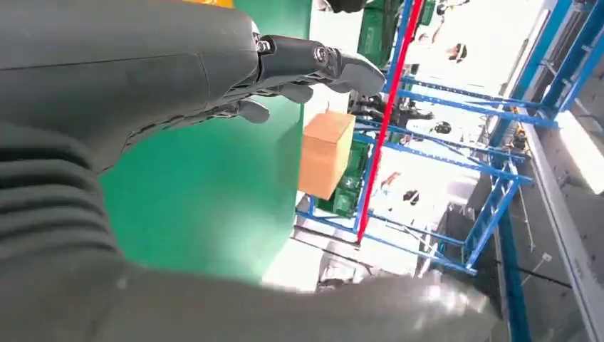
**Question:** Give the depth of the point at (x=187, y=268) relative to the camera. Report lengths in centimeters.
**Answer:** 52.7 cm.

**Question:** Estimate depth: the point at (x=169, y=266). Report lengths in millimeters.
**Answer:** 479 mm.

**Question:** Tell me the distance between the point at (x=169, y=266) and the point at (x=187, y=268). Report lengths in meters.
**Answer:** 0.053 m.

